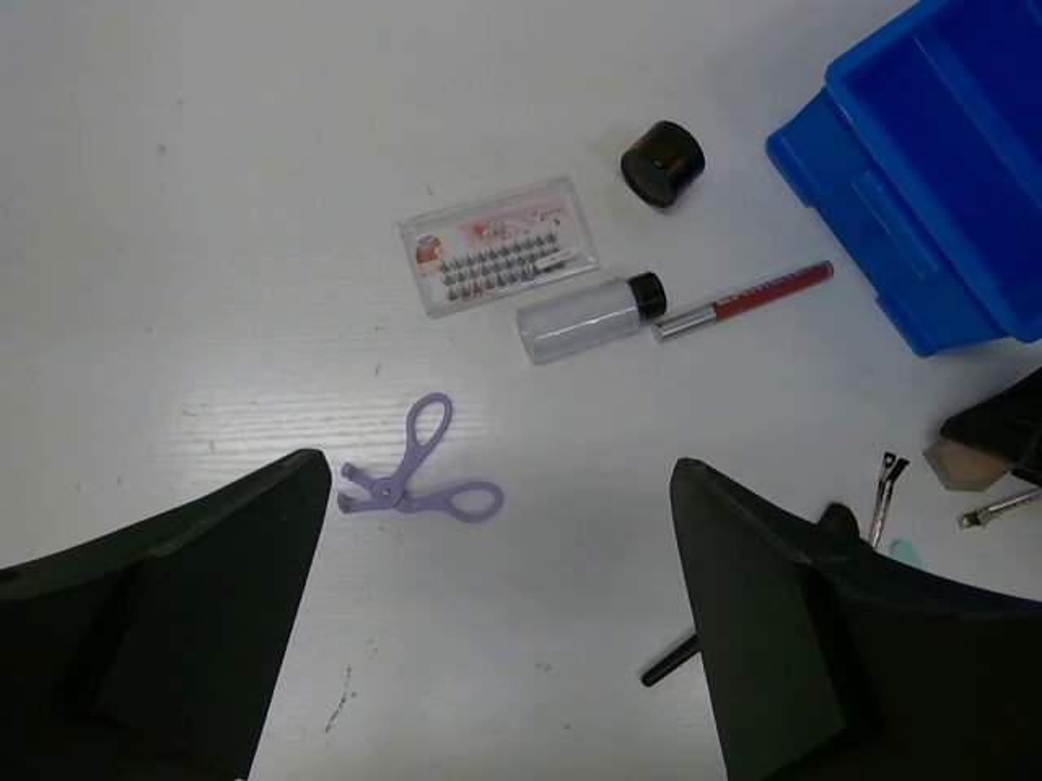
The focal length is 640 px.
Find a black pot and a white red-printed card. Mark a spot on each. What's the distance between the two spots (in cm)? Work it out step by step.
Black pot: at (663, 163), depth ≈ 39.4 cm
White red-printed card: at (499, 244), depth ≈ 41.9 cm
Gap in the image plane ≈ 11.2 cm
Depth gap = 41.9 − 39.4 = 2.5 cm
Total distance = √(gap in the image plane² + depth gap²) = √(11.2² + 2.5²) = 11.5 cm
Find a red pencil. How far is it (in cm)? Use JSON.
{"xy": [749, 295], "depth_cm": 42.5}
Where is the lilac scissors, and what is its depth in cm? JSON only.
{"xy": [388, 490], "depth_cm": 39.5}
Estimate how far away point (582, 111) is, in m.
0.435
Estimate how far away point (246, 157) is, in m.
0.406
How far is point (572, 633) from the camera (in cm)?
39.9
